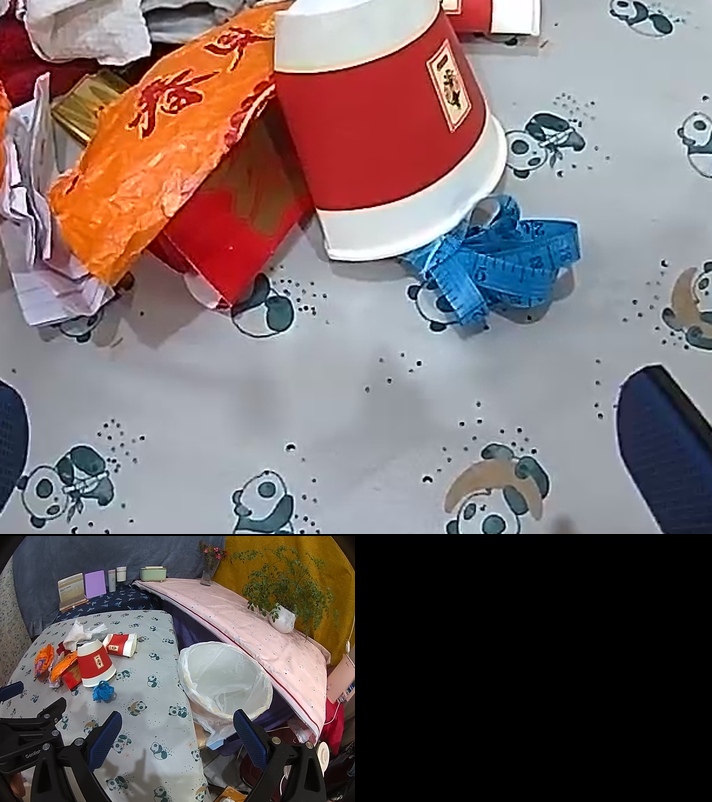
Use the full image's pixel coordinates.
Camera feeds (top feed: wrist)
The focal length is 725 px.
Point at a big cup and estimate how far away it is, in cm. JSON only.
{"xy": [387, 121], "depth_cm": 22.5}
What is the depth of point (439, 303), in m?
0.247
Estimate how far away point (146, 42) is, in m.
0.305
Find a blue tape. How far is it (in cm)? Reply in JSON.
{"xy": [489, 258], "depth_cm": 23.3}
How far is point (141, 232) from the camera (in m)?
0.216
